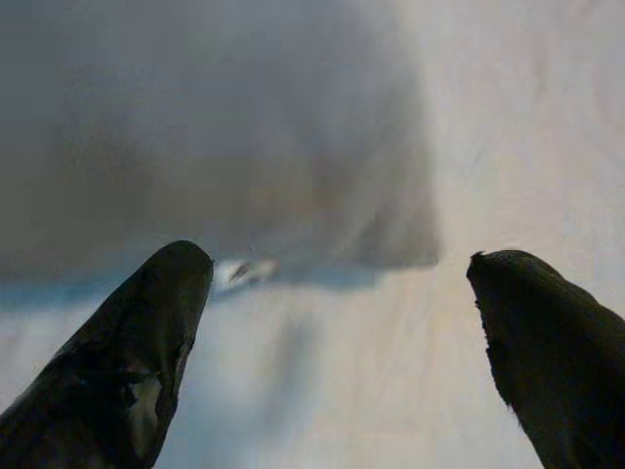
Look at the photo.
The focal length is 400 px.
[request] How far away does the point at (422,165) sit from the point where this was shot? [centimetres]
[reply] 28.7 centimetres.
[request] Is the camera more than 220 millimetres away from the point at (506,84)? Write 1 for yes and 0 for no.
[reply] 1
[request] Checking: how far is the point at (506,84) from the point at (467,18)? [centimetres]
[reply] 7.1 centimetres.
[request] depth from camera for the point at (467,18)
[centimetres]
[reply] 36.6 centimetres.
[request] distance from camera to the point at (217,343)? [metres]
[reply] 0.200 metres.
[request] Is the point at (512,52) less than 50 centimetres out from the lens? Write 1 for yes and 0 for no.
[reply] 1
